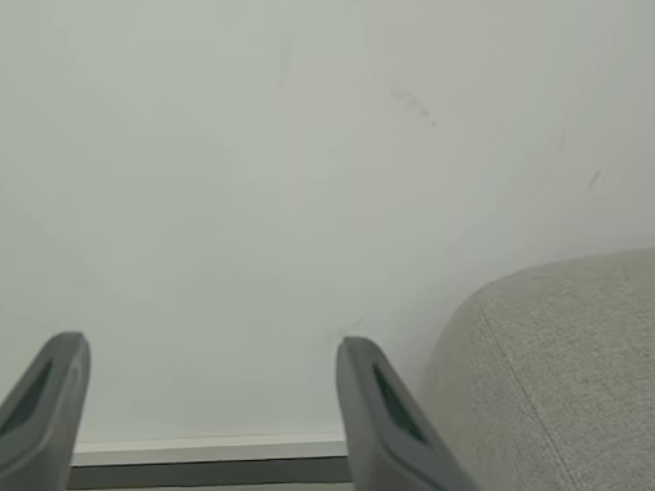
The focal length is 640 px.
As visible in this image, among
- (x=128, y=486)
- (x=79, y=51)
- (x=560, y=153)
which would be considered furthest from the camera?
(x=128, y=486)

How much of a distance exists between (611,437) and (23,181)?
520mm

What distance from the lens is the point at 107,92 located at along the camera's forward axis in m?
0.546

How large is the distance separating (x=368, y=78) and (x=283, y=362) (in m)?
0.300

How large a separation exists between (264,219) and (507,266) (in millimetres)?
240

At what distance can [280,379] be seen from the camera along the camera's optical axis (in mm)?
681

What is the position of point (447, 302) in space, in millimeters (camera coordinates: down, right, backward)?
(59, 117, -653)

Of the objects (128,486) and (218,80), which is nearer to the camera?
(218,80)

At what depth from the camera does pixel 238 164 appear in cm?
58.1

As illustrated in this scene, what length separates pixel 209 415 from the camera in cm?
69.5

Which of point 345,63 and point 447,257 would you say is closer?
point 345,63

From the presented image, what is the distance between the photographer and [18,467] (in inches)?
2.80

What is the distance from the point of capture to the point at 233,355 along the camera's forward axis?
0.665m

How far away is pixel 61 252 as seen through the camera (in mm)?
602

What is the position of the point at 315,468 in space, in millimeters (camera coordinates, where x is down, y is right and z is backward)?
(263, -14, -726)

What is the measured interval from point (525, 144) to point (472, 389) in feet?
0.862

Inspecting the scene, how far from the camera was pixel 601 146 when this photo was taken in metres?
0.600

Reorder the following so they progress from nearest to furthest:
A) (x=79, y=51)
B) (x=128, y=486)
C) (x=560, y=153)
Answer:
(x=79, y=51) < (x=560, y=153) < (x=128, y=486)

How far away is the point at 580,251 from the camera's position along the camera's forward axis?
640 mm

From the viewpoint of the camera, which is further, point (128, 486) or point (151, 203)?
point (128, 486)

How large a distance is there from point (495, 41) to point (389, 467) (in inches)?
20.87

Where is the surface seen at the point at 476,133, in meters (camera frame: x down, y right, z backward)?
(-0.096, 0.125, -0.587)

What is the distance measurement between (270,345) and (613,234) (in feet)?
1.129
